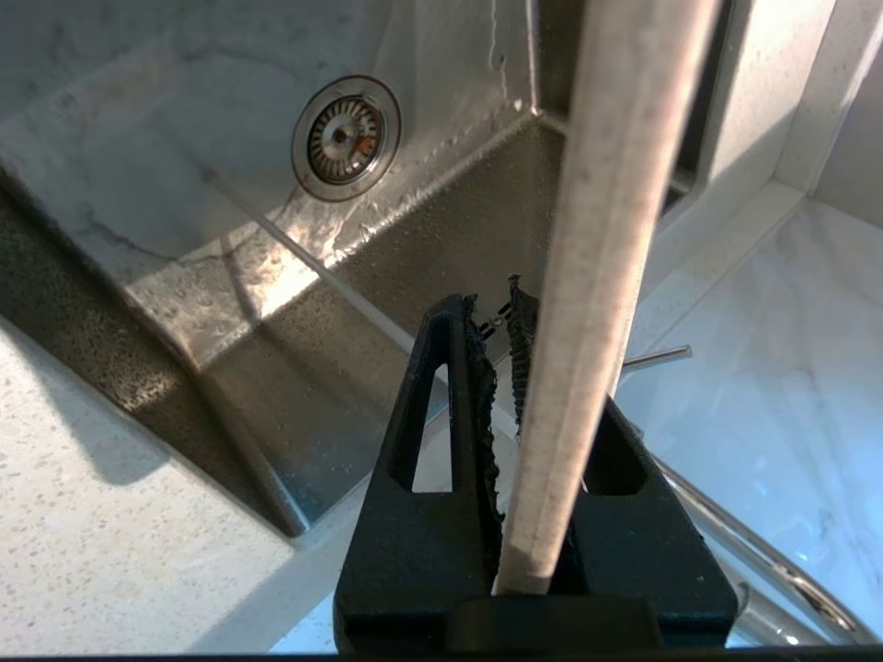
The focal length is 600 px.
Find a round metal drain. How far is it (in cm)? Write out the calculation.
Position in the image: (349, 120)
Edge pixels: (317, 196), (375, 80)
Size in the image = sqrt((375 - 317)**2 + (196 - 80)**2) = 130 px
Real size ~ 11.3 cm
Depth = focal length * real size / size in the image = 600 * 11.3 / 130 = 52.2 cm
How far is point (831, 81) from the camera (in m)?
0.576
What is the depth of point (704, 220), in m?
0.618
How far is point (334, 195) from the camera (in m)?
0.555
